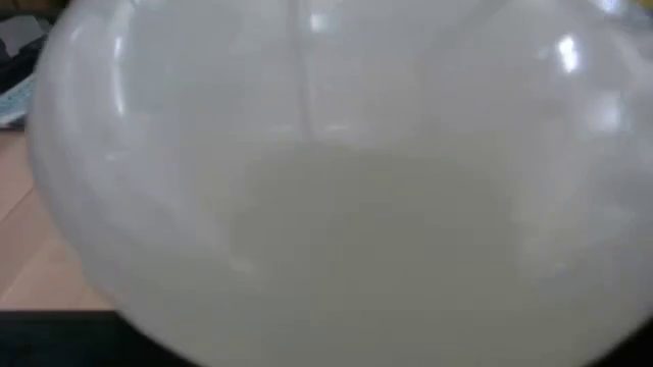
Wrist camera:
Which is closer to where the photo was taken from, pixel (22, 144) or pixel (57, 289)? -> Pixel (57, 289)
In this picture, how far from the camera is pixel (2, 150)? -> 12 inches
Depth reading at pixel (50, 240)? -> 9 inches
